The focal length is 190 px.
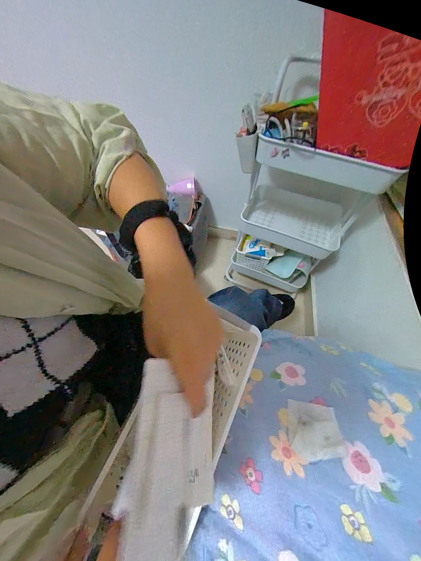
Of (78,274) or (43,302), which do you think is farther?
(78,274)

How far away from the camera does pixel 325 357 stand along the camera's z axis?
0.337m

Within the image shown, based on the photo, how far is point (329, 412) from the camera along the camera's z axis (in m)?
0.268

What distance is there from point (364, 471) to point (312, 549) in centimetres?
10.5

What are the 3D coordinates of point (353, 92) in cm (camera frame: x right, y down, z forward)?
(32.9, -43.2, 43.5)

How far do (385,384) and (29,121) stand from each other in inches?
20.91

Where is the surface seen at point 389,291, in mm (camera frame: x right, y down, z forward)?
(734, 45, 779)

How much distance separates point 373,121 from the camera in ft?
1.439

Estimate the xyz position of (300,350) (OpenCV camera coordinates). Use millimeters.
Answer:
(169, 131, 356)

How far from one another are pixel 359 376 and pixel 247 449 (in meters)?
0.210

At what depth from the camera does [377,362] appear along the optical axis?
34.6 centimetres

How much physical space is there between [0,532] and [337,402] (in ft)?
1.158

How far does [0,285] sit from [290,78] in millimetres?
1013

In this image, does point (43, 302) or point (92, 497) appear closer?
point (43, 302)

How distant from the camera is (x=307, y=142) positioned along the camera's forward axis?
544mm

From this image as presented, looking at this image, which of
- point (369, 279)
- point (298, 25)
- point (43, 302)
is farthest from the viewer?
point (369, 279)

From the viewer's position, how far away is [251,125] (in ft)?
1.917

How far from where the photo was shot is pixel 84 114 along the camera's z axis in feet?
0.620

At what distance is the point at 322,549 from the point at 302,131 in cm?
79.0

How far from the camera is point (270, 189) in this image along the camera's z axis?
0.941 meters

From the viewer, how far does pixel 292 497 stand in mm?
238

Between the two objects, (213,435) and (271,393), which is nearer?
(213,435)

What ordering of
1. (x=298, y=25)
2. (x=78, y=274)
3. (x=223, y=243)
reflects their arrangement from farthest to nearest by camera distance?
(x=223, y=243)
(x=298, y=25)
(x=78, y=274)
